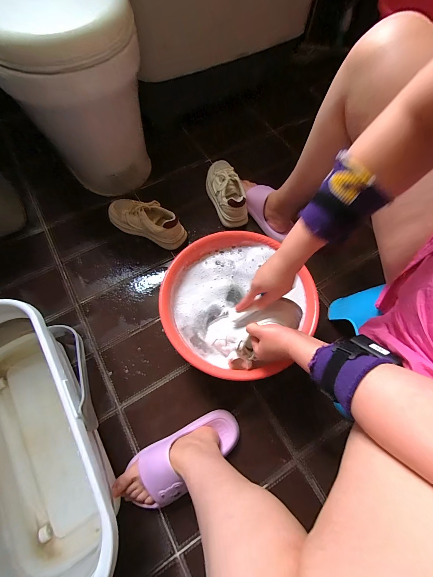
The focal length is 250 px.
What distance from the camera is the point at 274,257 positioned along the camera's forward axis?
1.353 ft

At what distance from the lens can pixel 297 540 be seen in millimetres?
244

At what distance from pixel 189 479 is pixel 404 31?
734 mm

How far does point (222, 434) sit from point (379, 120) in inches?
23.50

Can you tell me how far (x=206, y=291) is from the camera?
627mm

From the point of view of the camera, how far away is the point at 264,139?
3.044 feet

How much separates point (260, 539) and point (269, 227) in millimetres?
706

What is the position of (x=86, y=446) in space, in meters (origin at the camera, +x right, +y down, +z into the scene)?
(-0.217, 0.265, 0.416)

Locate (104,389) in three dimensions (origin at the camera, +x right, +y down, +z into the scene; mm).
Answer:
(-274, 248, 609)

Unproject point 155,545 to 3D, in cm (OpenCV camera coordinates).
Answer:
(-12.3, 52.0, 50.3)

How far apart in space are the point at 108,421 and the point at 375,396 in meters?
0.548

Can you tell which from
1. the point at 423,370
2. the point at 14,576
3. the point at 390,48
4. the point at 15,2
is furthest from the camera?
the point at 15,2

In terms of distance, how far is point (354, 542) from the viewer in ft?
0.653

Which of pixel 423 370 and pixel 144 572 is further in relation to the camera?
pixel 144 572

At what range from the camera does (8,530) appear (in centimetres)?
46.0

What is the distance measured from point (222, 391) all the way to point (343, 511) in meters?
0.395

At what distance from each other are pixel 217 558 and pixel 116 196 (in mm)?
922

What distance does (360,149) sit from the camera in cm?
29.5

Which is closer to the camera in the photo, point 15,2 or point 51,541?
point 51,541

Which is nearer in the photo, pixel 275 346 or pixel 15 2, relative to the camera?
pixel 275 346

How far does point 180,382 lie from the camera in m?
0.609

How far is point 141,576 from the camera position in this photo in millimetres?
466

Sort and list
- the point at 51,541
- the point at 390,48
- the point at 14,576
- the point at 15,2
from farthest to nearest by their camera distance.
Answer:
1. the point at 15,2
2. the point at 51,541
3. the point at 14,576
4. the point at 390,48
